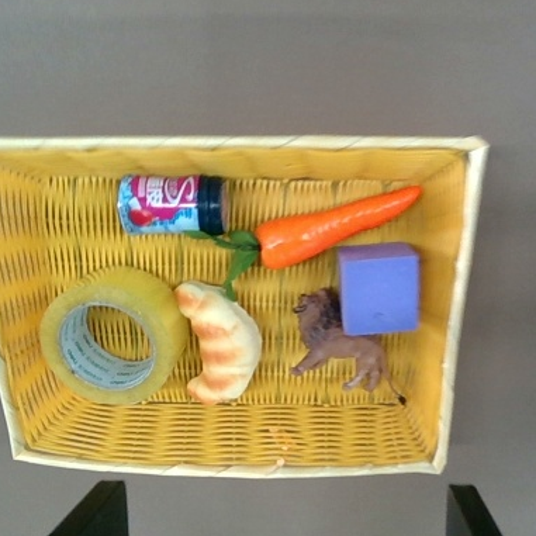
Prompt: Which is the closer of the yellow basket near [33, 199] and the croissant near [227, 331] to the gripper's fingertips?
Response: croissant

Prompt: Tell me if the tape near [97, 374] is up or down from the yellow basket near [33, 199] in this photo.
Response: down

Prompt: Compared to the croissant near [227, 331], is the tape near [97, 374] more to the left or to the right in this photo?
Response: left

